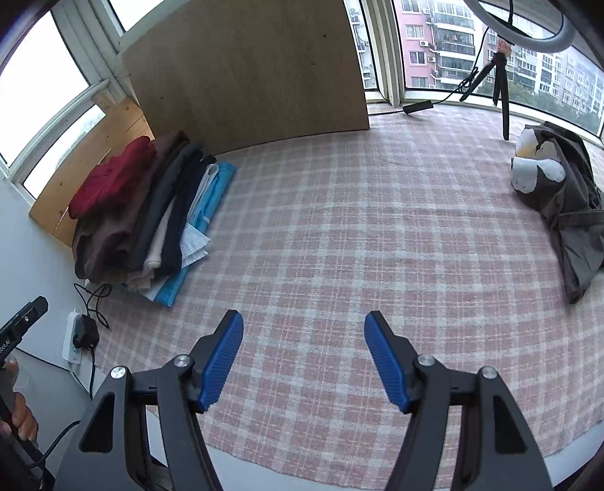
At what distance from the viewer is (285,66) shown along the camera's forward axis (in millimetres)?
374

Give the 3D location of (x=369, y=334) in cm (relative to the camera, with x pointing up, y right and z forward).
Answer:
(-4.2, 3.2, 10.2)

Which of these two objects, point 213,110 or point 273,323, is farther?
point 213,110

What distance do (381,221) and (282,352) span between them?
21.8cm

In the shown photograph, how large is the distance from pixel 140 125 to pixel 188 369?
0.783 meters

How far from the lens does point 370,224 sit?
0.320 metres

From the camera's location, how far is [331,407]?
20.5 cm

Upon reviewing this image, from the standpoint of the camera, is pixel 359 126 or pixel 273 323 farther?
pixel 359 126

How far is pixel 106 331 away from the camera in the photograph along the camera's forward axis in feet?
1.117

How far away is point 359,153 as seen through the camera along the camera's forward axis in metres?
0.414

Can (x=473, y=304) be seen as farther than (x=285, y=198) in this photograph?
No

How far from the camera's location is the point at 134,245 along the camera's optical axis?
0.901 ft

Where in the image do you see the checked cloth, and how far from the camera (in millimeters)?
(360, 227), 322 millimeters

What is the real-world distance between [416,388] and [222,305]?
0.290m

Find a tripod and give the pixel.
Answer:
[501, 55]

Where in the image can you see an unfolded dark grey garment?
[570,216]

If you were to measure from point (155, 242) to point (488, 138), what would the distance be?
686 millimetres

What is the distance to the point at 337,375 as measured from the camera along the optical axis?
224 mm

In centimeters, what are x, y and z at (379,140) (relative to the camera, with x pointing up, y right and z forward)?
(21.4, 15.7, 42.5)

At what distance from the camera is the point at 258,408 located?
0.720 ft
